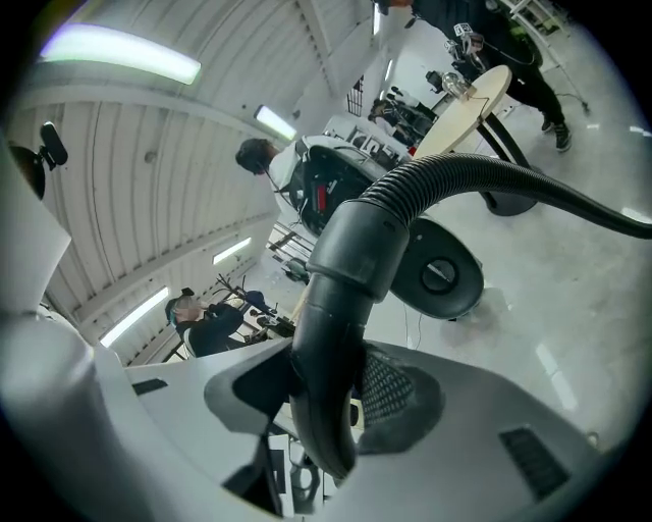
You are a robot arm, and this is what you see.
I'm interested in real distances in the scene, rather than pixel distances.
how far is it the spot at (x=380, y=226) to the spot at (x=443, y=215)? 208.0 centimeters.
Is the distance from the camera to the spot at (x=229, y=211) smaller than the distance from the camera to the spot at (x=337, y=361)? No.
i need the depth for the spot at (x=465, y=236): 107.7 centimeters.
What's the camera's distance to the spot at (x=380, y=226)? 9.2 centimeters.
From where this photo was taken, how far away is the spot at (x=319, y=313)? 8.8 centimeters.
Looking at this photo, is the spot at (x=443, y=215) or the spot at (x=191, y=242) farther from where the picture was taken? The spot at (x=191, y=242).
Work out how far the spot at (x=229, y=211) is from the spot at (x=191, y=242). 96.2 centimeters.
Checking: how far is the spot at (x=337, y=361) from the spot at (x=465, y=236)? 162.2 centimeters.
